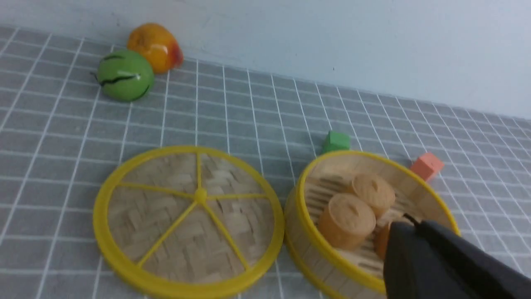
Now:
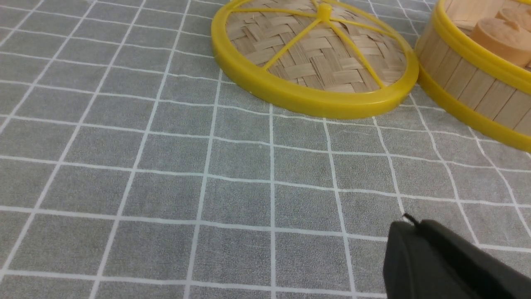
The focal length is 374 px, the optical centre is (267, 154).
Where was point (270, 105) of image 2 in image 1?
[145, 296]
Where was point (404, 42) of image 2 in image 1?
[275, 201]
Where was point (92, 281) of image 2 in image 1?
out of view
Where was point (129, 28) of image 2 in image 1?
[11, 212]
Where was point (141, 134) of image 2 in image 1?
out of view
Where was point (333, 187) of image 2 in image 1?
out of view
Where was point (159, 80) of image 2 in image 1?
[38, 283]
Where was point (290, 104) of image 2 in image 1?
out of view
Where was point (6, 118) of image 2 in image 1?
out of view
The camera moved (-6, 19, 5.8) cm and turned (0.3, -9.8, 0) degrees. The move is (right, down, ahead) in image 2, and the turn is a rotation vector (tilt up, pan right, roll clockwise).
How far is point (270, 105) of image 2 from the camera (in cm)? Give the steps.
Match in image 1: (145, 296)
Lens distortion: small
With the camera's turn undone = (145, 296) rotated by (-0.3, 9.8, 0) degrees = (212, 293)
Disparity in y = 293 - 105 = 188 px
Pixels from centre = 293 - 154 = 139 px
Depth = (focal length * move down - pixels from centre * move ahead) / disparity = (374 * 19 - 139 * 5.8) / 188 = (7106 - 806.2) / 188 = 6299.8 / 188 = 33.5 cm
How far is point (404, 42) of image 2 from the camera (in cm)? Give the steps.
Match in image 1: (275, 201)
Lens distortion: small
With the camera's turn undone = (275, 201) rotated by (-0.3, 9.8, 0) degrees = (340, 204)
Disparity in y = 204 - 42 = 162 px
Pixels from centre = 204 - 154 = 50 px
Depth = (focal length * move down - pixels from centre * move ahead) / disparity = (374 * 19 - 50 * 5.8) / 162 = (7106 - 290) / 162 = 6816 / 162 = 42.1 cm
